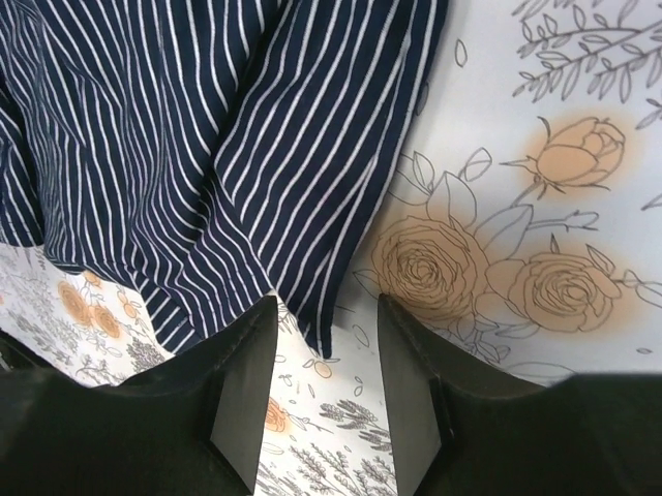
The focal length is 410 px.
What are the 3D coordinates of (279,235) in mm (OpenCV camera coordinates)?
(-19, -6, 147)

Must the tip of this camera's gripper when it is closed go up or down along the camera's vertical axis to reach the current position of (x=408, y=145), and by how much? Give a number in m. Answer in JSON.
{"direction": "up", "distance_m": 0.052}

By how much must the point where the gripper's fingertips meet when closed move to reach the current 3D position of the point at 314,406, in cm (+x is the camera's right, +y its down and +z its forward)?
(-0.7, 5.8, 5.3)

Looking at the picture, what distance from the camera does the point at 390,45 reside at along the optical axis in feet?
0.359

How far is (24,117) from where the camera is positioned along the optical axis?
0.229 m

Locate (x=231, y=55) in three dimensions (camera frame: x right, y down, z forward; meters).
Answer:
(-0.031, -0.061, 0.124)

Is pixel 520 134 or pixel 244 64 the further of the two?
pixel 244 64

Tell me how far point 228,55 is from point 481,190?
87 mm

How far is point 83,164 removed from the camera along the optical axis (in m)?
0.204

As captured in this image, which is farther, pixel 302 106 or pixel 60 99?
pixel 60 99

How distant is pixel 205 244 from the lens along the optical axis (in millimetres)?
177

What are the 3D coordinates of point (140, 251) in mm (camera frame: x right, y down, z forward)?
(-94, 0, 200)

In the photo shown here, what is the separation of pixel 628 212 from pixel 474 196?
1.48 inches

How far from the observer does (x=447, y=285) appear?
0.135 meters

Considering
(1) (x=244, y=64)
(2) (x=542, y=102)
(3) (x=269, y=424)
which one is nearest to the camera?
(2) (x=542, y=102)

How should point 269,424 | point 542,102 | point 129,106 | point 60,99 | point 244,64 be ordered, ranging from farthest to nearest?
point 269,424 → point 60,99 → point 129,106 → point 244,64 → point 542,102

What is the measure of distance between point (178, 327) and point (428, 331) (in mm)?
143

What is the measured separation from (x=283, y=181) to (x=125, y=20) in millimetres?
87

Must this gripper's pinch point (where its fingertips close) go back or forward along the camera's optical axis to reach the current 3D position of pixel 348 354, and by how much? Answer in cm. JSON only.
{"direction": "forward", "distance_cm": 2.5}

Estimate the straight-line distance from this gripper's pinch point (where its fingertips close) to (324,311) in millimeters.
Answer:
4

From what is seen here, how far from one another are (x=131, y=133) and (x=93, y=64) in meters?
0.032

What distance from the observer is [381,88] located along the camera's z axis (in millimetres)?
115

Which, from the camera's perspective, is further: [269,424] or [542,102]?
[269,424]

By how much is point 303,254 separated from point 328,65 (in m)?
0.062

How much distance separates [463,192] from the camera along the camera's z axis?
0.119 m

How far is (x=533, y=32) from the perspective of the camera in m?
0.095

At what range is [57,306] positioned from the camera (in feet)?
1.091
